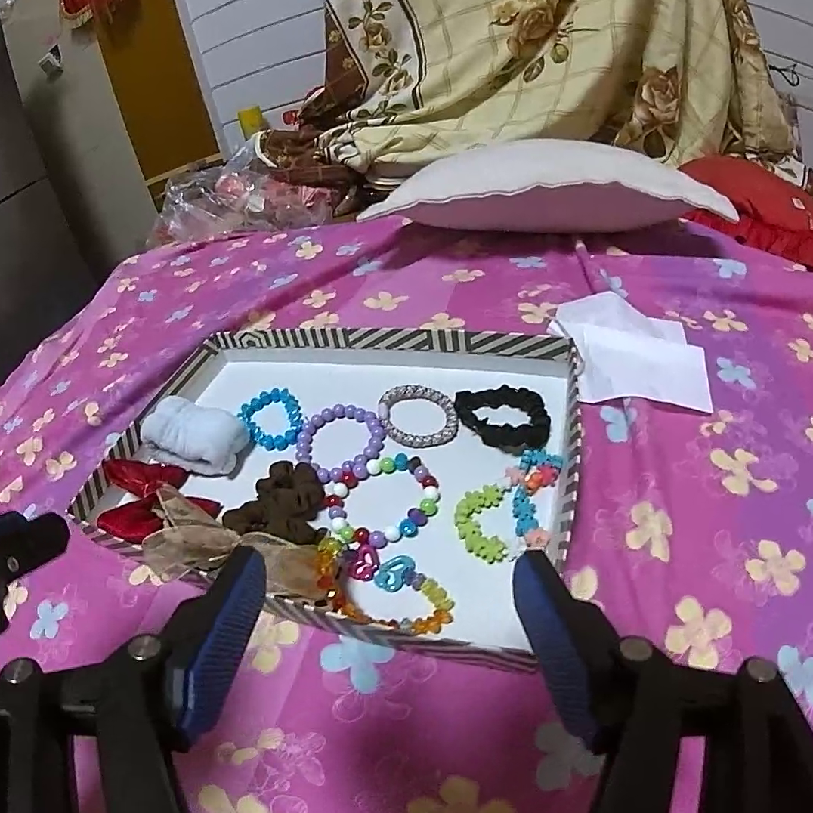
With the gripper camera view in mind, would the black scrunchie near (496, 434) be wider than 11cm? Write 1 for yes and 0 for no. Answer: 0
Across the image, toward the brown scrunchie near (290, 496), which way does the black scrunchie near (496, 434) need to go? Left or right? Answer: left
